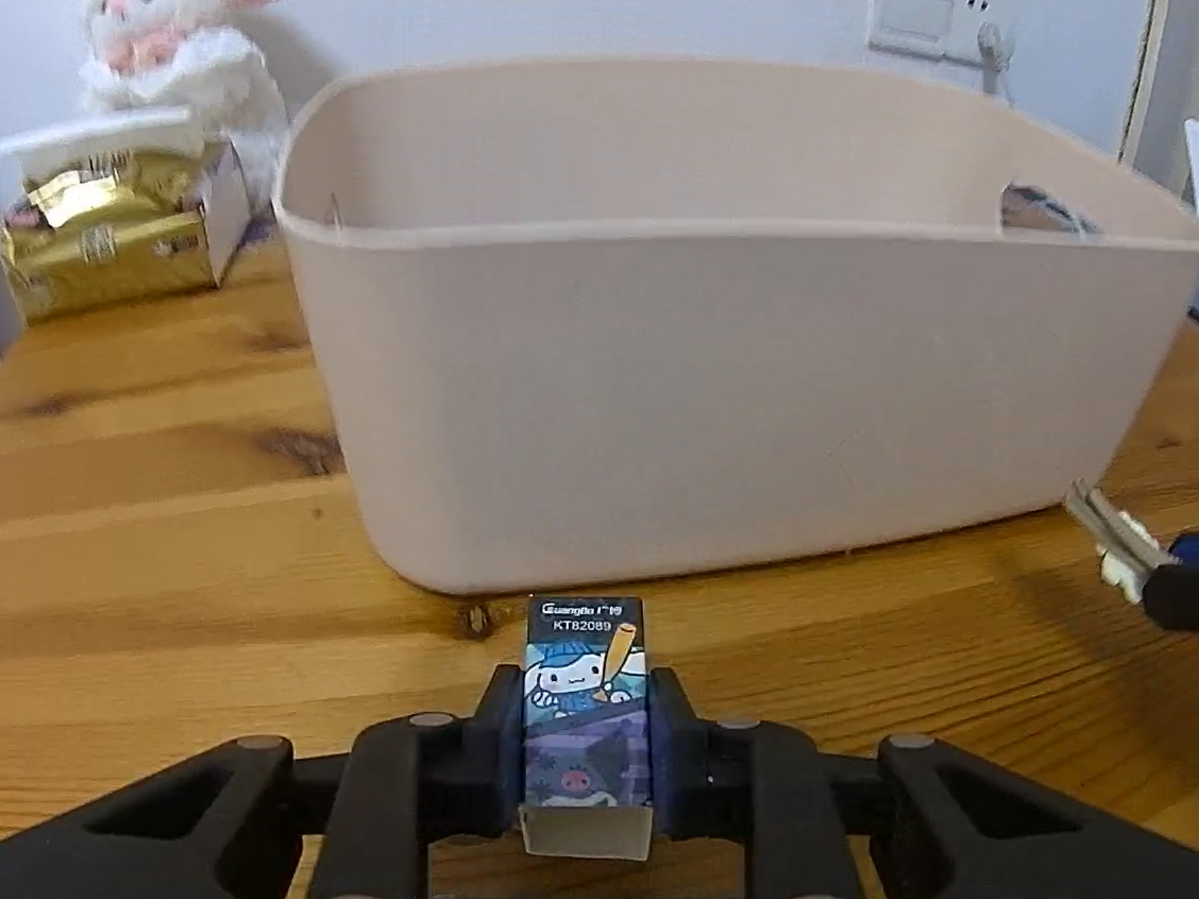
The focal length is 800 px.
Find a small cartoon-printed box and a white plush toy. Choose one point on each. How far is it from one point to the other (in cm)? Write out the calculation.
Small cartoon-printed box: pixel (583, 652), depth ≈ 13.9 cm
White plush toy: pixel (182, 48), depth ≈ 39.7 cm
Offset across the image ≈ 40.2 cm
Depth offset = 39.7 - 13.9 = 25.8 cm
Distance = √(offset across the image² + depth offset²) = √(40.2² + 25.8²) = 47.8 cm
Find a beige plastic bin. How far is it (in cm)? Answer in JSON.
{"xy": [735, 396], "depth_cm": 18.2}
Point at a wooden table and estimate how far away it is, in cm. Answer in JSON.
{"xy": [107, 600], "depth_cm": 23.0}
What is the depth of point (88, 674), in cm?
20.8
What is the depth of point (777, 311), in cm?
16.6
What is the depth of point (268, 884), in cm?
7.8
